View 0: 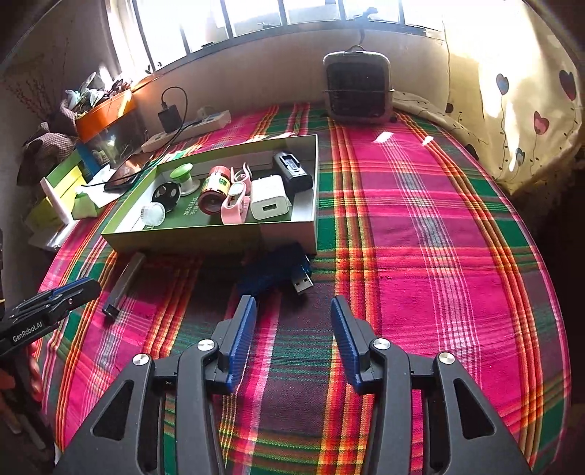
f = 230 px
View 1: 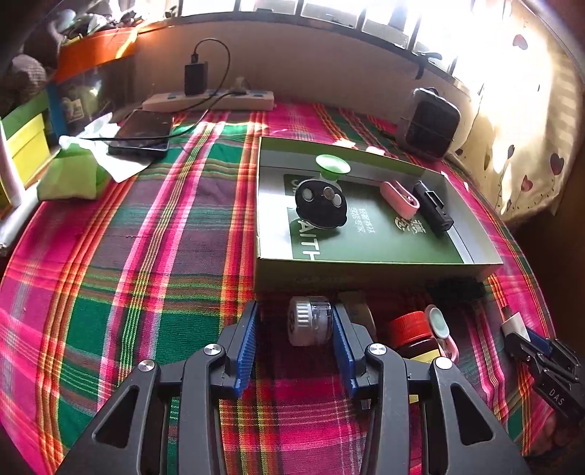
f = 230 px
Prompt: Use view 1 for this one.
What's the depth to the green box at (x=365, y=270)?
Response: About 12.4 centimetres

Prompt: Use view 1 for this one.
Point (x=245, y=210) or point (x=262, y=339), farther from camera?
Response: Point (x=245, y=210)

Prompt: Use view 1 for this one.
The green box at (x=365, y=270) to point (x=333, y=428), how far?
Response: About 9.3 centimetres

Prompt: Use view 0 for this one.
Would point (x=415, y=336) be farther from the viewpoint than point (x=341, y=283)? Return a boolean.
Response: False

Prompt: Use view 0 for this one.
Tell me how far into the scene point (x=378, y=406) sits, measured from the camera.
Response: About 5.0 centimetres

